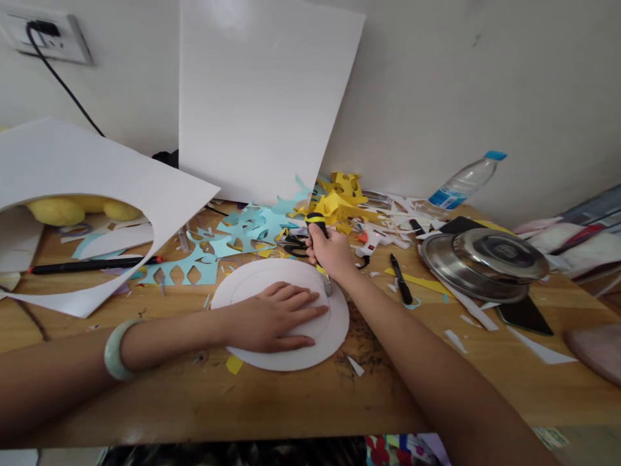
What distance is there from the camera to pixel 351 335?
0.281 metres

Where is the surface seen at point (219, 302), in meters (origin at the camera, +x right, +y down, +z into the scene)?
(-0.123, 0.125, 0.262)

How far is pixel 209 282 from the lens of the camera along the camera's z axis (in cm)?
28.3

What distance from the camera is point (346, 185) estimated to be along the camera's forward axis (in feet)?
1.623

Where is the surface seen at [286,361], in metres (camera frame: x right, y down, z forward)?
(-0.028, 0.193, 0.231)

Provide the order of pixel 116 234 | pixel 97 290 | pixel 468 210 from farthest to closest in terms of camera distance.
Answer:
pixel 468 210 → pixel 116 234 → pixel 97 290

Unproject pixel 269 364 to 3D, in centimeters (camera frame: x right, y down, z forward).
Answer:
(-4.6, 19.4, 22.5)

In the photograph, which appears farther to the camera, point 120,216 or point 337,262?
point 120,216

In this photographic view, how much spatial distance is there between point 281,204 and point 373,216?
0.234m

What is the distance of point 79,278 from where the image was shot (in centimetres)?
24.2

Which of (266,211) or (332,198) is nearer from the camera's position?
(266,211)

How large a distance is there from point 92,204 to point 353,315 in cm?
47.0

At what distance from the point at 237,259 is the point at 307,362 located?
20.4 cm

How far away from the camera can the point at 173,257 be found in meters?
0.301

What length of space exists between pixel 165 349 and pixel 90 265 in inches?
8.38

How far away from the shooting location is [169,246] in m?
0.314

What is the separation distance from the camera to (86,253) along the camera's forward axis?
0.835ft

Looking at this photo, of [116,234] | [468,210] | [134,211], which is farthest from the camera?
[468,210]

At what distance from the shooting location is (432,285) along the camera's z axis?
394 millimetres

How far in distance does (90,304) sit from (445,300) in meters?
0.509

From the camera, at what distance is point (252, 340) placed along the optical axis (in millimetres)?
211

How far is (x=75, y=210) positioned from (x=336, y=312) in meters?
0.437
